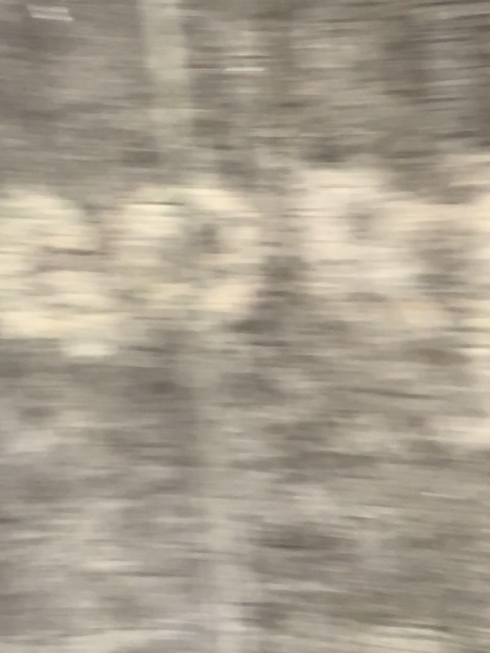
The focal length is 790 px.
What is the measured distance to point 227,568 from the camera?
6.58 ft

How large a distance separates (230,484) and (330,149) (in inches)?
34.4

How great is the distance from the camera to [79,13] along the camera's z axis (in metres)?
1.95

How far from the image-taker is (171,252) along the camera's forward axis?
1.97 metres

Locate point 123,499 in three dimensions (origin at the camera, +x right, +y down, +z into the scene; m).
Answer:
(-0.31, 0.44, 2.00)

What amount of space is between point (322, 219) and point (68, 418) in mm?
814

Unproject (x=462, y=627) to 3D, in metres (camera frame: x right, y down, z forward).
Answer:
(0.54, 0.75, 2.02)

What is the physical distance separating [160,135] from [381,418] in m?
0.90

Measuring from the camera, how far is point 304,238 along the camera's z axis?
1.98 meters

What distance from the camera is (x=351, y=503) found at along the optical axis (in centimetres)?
200

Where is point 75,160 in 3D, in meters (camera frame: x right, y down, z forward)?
(-0.43, -0.42, 1.97)

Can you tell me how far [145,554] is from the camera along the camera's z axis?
2.01m

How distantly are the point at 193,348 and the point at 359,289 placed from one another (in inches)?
17.3

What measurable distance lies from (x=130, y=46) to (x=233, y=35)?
26 cm

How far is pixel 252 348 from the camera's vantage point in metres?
1.99

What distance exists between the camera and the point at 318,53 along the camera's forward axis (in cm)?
196

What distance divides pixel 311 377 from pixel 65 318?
64 cm

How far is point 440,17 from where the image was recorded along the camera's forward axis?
196 cm
